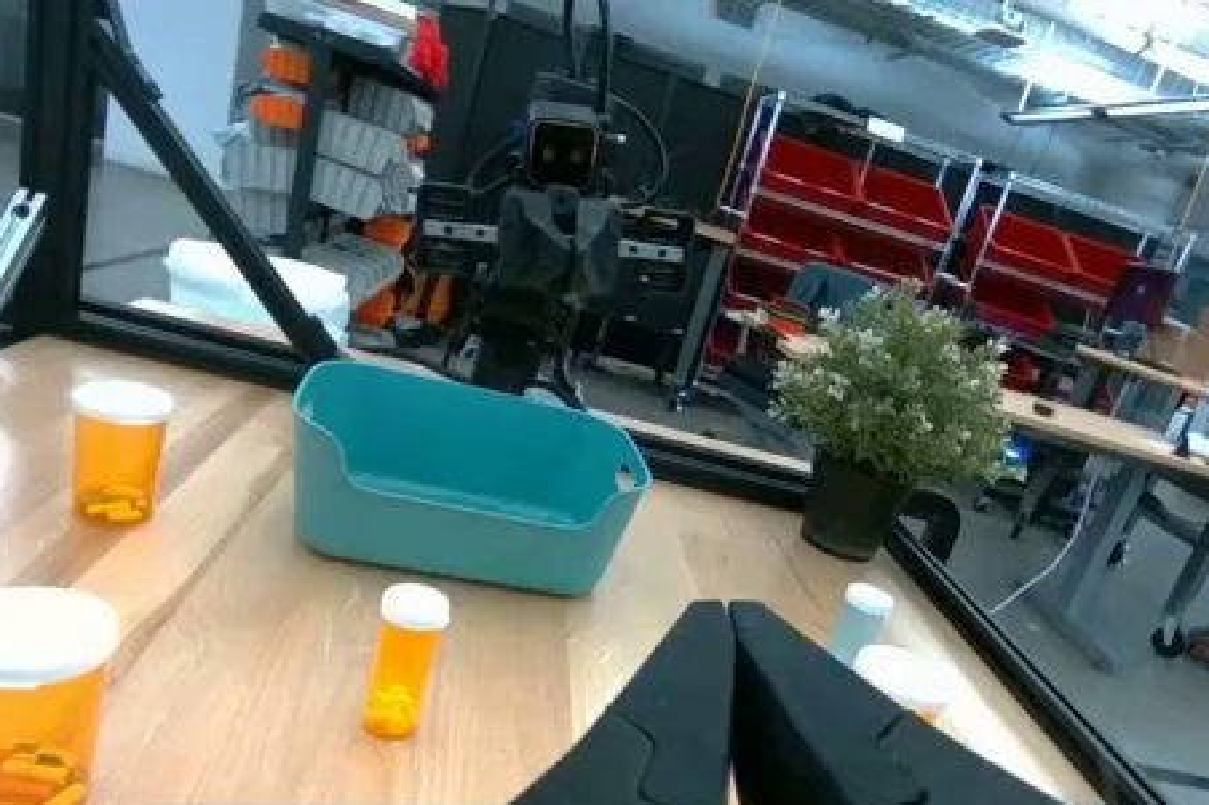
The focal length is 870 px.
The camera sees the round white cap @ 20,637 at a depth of 10.0in.
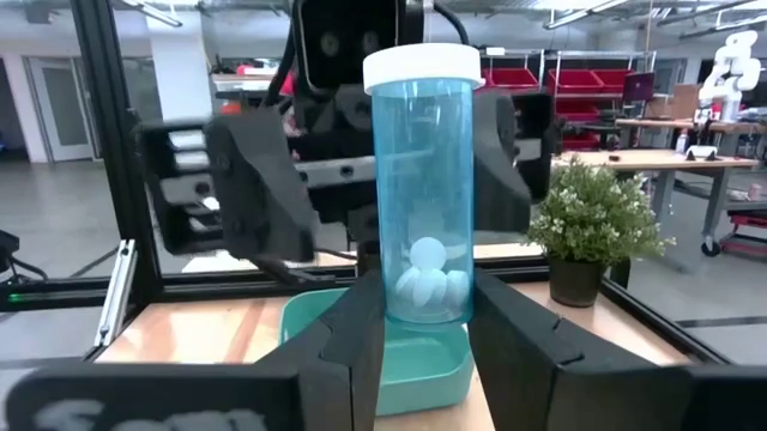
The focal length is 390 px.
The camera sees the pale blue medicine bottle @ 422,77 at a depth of 3.3in.
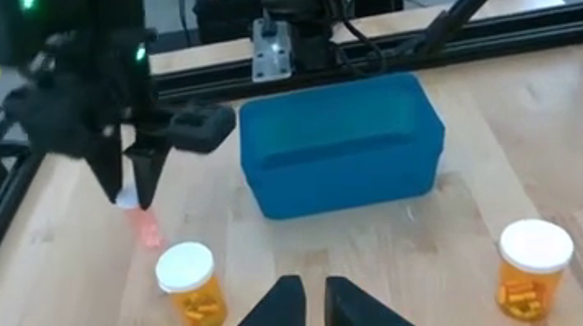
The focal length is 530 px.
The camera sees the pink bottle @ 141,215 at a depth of 18.9in.
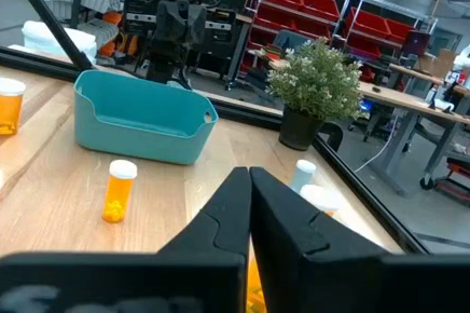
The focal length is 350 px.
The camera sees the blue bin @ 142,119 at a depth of 23.4in.
